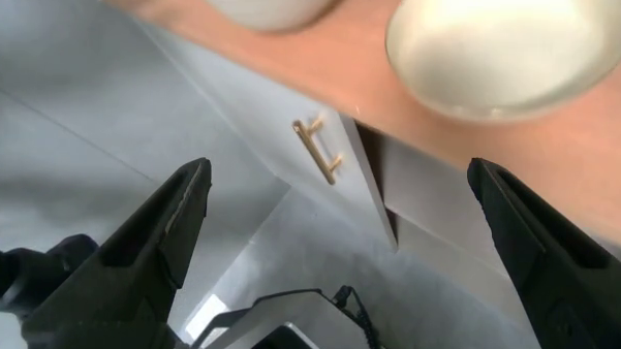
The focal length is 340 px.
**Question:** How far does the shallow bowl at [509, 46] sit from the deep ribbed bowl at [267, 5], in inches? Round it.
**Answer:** 7 inches.

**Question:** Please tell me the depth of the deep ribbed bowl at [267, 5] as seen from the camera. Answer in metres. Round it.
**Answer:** 0.28 metres.

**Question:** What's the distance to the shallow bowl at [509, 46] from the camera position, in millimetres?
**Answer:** 236 millimetres.

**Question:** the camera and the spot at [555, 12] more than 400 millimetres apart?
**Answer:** Nope.

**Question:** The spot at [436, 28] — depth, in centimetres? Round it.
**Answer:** 26 centimetres.

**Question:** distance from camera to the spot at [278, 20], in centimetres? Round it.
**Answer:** 30 centimetres.

